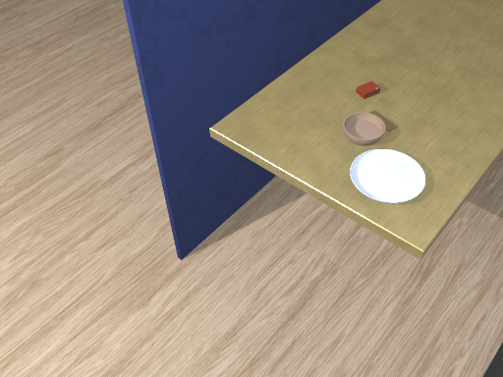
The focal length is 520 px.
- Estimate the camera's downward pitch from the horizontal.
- about 48 degrees
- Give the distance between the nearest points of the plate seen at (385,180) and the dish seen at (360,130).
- about 23 mm
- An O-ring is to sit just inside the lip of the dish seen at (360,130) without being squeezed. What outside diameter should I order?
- about 93 mm
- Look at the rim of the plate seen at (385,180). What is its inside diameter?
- about 157 mm
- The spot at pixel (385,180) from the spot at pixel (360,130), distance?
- about 165 mm
